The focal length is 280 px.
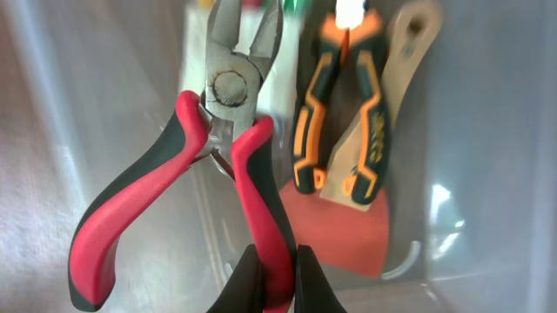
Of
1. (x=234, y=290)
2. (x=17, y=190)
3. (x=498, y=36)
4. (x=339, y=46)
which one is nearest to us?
(x=234, y=290)

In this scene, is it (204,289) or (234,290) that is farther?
(204,289)

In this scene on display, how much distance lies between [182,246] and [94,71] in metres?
0.140

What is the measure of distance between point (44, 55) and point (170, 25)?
8.9 cm

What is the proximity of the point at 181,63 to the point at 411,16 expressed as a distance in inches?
5.70

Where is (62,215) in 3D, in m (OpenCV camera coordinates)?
(-0.162, 0.045, 0.212)

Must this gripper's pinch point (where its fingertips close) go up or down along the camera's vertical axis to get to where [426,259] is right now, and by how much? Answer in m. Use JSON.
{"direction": "down", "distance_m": 0.046}

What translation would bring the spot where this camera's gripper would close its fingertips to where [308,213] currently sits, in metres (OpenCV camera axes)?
(0.023, 0.006, 0.102)

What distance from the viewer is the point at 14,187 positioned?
208mm

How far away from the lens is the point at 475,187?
20.5cm

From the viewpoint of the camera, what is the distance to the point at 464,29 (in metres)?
0.183

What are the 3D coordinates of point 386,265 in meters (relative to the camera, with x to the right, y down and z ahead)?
(0.086, 0.086, 0.218)

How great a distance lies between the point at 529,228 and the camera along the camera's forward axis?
0.691 ft

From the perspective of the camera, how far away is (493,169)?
0.202 metres

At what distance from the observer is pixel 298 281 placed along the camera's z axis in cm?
7.3

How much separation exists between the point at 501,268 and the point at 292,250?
22.3cm

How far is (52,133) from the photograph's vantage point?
0.657 feet

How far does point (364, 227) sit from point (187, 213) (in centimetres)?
12.9

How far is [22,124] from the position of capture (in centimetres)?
19.9

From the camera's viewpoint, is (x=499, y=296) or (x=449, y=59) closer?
(x=449, y=59)

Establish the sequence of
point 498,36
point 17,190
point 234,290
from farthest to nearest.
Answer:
point 17,190, point 498,36, point 234,290

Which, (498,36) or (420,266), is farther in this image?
(420,266)

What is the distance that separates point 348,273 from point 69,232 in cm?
21.8

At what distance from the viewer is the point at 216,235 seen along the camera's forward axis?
0.704 ft

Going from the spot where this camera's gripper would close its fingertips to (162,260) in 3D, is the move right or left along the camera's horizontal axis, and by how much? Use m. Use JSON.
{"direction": "left", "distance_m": 0.089}

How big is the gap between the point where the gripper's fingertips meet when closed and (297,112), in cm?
10.1

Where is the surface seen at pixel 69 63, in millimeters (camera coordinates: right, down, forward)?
(-141, -63, 190)
